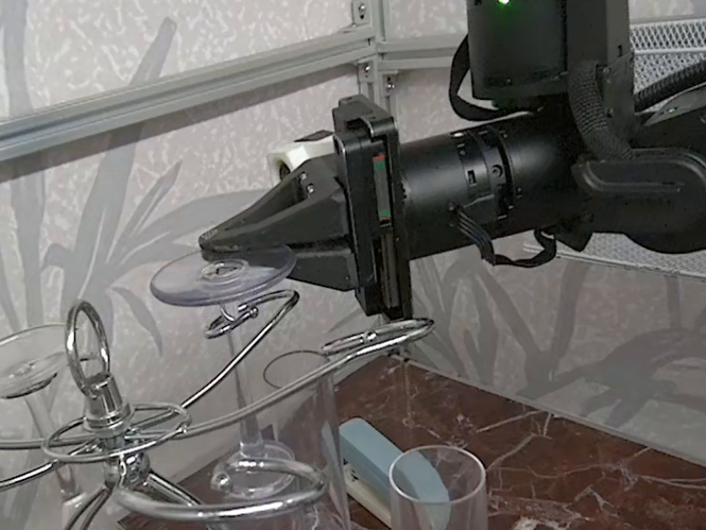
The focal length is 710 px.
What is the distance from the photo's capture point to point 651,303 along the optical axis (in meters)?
0.81

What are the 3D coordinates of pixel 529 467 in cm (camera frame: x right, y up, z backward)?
(17.7, -19.9, -74.7)

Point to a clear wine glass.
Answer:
[226,280]

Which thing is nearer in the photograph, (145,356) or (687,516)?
(687,516)

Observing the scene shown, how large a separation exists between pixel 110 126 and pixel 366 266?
1.315 feet

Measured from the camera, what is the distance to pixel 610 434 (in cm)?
78.7

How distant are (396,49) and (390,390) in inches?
15.31

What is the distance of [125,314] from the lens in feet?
2.45

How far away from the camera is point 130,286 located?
2.447ft

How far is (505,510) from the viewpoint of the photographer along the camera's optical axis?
2.266 ft

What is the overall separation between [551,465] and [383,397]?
0.738ft

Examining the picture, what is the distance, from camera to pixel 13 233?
646 mm

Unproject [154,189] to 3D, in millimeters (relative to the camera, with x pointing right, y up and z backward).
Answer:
(-215, 72, -753)

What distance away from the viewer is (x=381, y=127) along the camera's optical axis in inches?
13.69

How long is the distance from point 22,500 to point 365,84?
0.62m

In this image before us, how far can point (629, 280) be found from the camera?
0.81m
